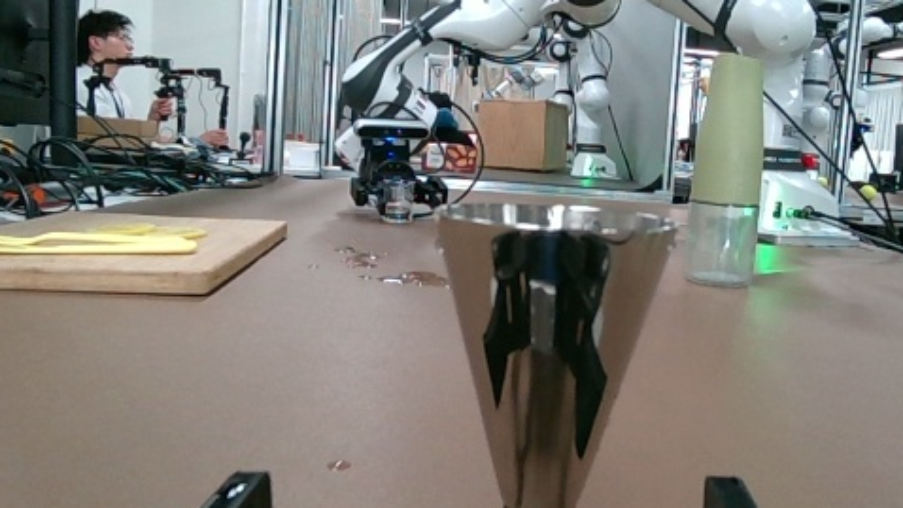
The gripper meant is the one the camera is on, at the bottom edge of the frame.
Tell me the end-effector-frame translation to the metal jigger. Report lengths in centimeters. Number only. Count right and up and forward as positive.
=> [+1.3, +5.4, -3.7]
